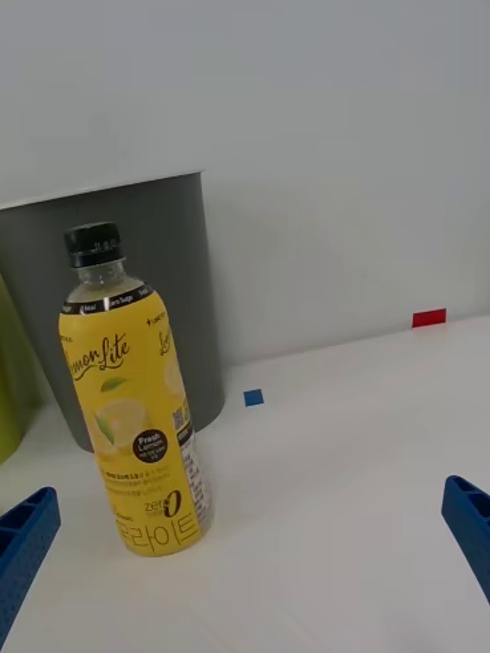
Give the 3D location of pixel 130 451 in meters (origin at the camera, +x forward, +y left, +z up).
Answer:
(0.302, 0.066, -0.073)

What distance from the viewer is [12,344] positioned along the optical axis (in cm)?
59.2

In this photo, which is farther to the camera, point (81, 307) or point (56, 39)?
point (56, 39)

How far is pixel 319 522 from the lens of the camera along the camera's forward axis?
0.334 meters

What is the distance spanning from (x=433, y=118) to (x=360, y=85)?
91mm

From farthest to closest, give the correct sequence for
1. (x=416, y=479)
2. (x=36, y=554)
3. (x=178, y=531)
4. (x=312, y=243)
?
(x=312, y=243) → (x=416, y=479) → (x=178, y=531) → (x=36, y=554)

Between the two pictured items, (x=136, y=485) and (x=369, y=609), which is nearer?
(x=369, y=609)

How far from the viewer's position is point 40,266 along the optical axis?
40.4 cm

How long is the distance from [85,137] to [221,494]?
0.385 metres

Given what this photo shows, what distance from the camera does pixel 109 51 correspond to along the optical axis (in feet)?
1.698

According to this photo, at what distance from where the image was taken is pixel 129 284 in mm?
295

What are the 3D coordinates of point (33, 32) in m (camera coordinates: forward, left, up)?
(0.506, 0.201, 0.281)

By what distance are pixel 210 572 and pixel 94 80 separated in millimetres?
468

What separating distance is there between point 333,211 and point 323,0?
20.8 centimetres

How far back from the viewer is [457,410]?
17.34 inches

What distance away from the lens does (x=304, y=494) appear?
0.366m

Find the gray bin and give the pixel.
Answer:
(133, 266)

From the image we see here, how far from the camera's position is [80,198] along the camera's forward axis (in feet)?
1.252
